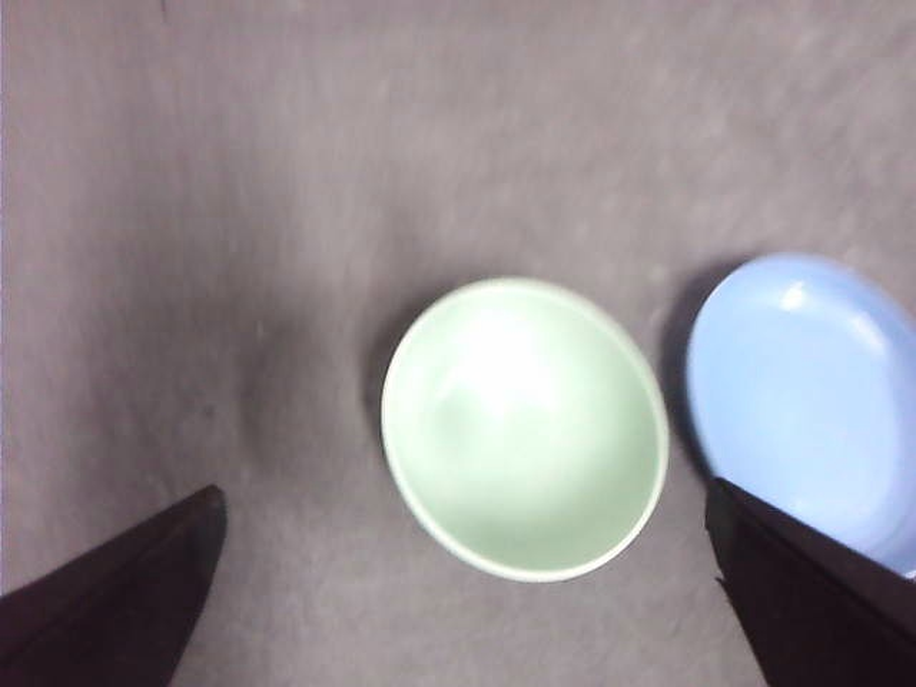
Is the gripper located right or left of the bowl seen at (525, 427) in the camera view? left
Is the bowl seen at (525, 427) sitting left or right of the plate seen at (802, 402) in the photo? left
